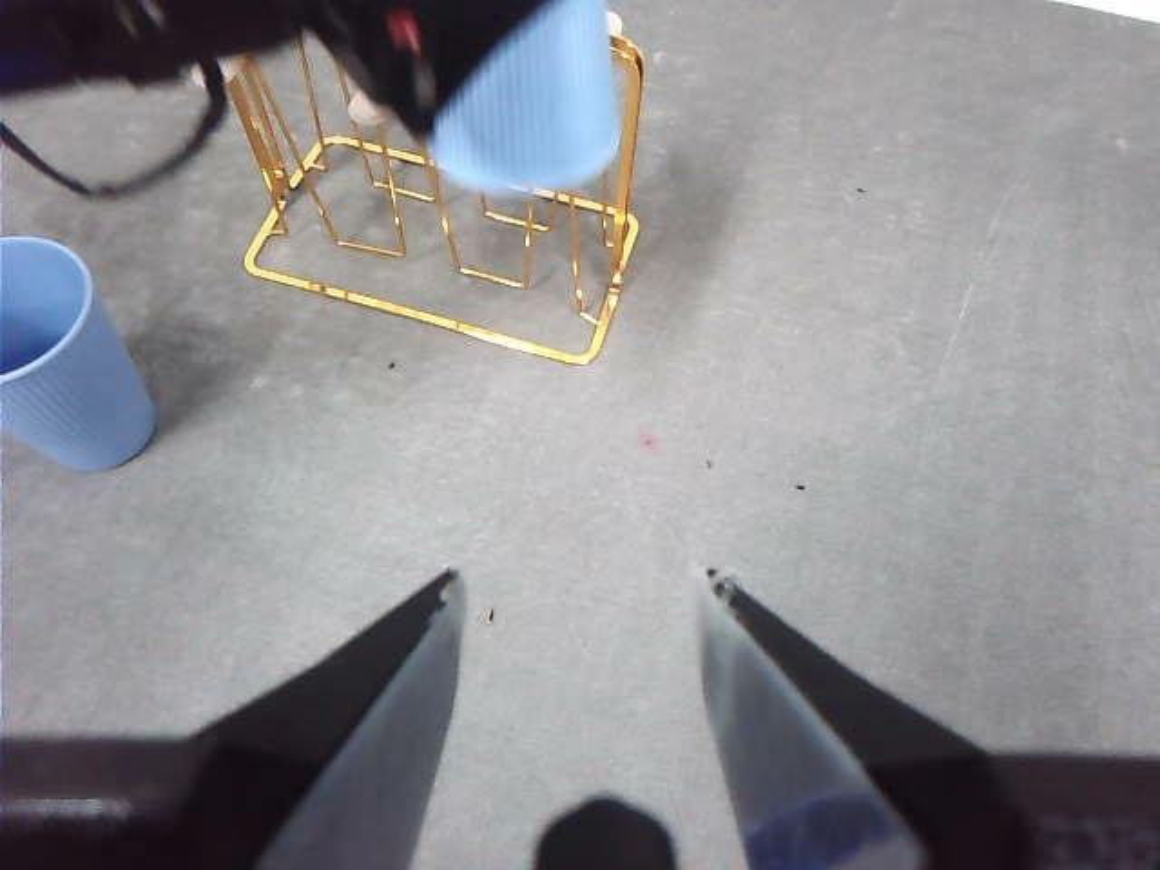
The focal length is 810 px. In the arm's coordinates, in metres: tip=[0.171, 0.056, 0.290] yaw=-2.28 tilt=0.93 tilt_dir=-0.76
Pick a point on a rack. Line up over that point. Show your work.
Rack: at (444, 323)
Going straight down, the gripper lands at: (541, 816)
Offset right in the picture ≈ -0.070 m
Offset up in the picture ≈ 0.268 m
Picture right, in the arm's axes = (cos(yaw), sin(yaw)) = (cos(-2.28), sin(-2.28)) = (-0.651, -0.759)
Picture up, in the arm's axes = (-sin(yaw), cos(yaw)) = (0.759, -0.651)
Move = offset right × picture right + offset up × picture up = -0.070 × (-0.651, -0.759) + 0.268 × (0.759, -0.651) = (0.249, -0.121) m
Goal = tip + move = (0.171, 0.056) + (0.249, -0.121) = (0.420, -0.065) m
Distance to move = √(0.249² + (-0.121)²) = 0.277 m
Already lined up (within 0.02 m)? 0.277 ≥ 0.02, so no
